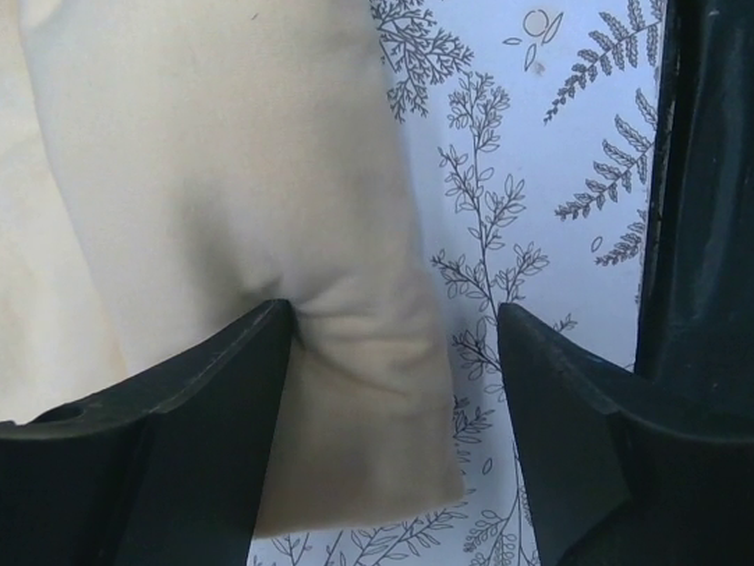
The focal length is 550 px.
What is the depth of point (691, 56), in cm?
16.2
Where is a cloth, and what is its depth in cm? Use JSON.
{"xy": [201, 43], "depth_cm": 13.3}
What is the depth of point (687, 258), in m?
0.171
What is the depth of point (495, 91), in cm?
16.0
